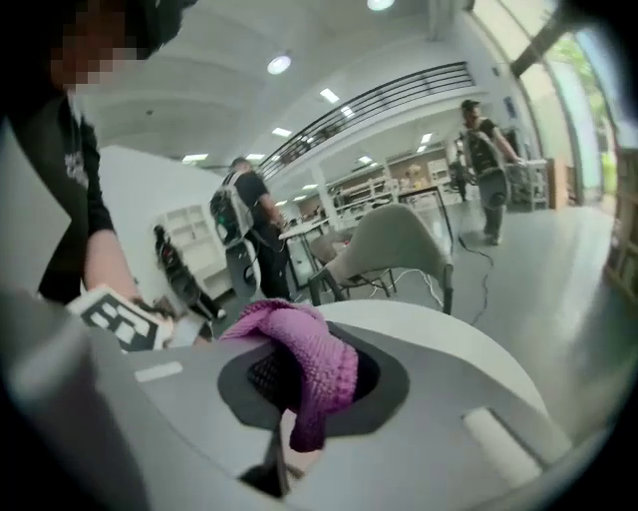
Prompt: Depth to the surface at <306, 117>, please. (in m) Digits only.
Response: 3.99

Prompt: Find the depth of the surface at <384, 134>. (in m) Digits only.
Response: 3.25

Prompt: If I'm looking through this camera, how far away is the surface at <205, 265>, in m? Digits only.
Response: 2.41

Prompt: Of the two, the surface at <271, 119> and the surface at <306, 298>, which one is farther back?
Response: surface at <271, 119>

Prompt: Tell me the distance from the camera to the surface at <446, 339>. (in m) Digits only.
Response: 0.16

